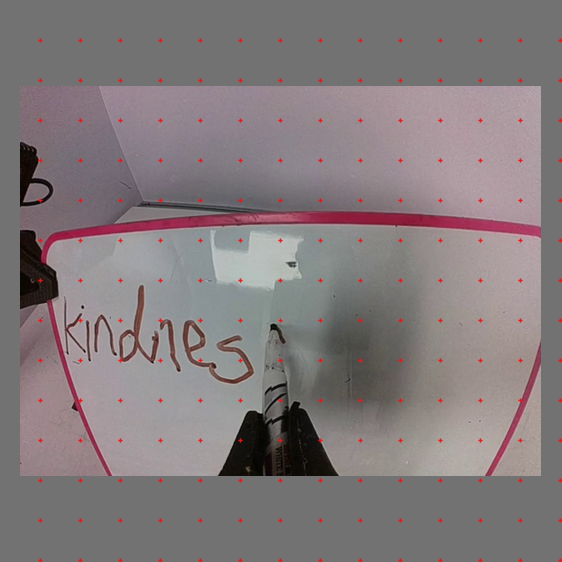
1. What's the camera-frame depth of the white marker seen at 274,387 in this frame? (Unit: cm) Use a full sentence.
In camera coordinates, the white marker seen at 274,387 has a depth of 10.3 cm.
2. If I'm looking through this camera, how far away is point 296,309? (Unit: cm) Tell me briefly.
The distance from the camera to point 296,309 is 13.7 cm.
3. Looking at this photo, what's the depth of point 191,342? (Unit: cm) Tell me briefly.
The distance from the camera to point 191,342 is 15.2 cm.
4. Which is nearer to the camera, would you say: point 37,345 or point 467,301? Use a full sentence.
Between point 37,345 and point 467,301, the one more in the foreground is point 467,301.
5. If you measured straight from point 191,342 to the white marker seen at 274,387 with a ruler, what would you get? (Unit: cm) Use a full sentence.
From point 191,342 to the white marker seen at 274,387 it is 6.8 cm.
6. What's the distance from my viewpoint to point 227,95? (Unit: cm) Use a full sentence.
Seen from the camera, point 227,95 lies at a depth of 46.2 cm.
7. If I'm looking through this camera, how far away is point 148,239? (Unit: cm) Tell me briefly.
Looking through the camera, point 148,239 is about 14.3 cm away.
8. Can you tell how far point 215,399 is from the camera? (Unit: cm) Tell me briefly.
Point 215,399 lies at roughly 15.8 cm from the camera.
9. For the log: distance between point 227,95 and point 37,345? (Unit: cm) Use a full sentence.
Point 37,345 lies at a distance from point 227,95 of about 63.1 cm.
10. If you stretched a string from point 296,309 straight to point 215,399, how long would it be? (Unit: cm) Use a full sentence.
In the real scene, point 296,309 and point 215,399 are separated by 7.7 cm, point to point.
